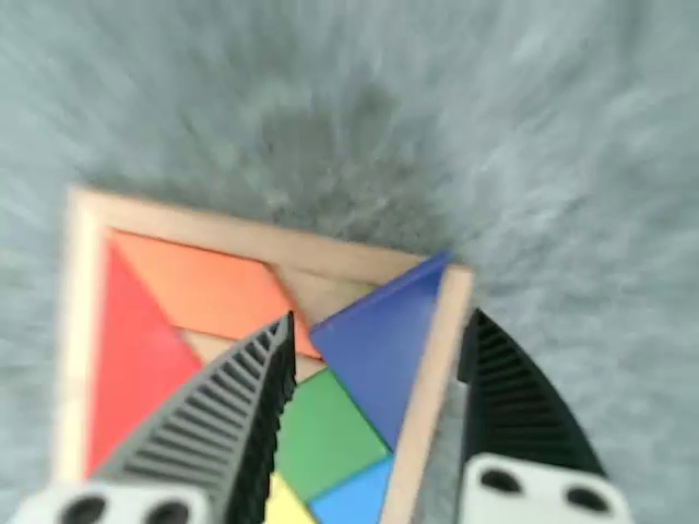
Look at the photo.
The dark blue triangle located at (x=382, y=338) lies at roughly 5.8 inches from the camera.
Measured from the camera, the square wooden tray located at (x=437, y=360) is 5.8 inches away.
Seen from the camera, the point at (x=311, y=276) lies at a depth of 6.1 inches.
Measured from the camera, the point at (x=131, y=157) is 6.0 inches away.
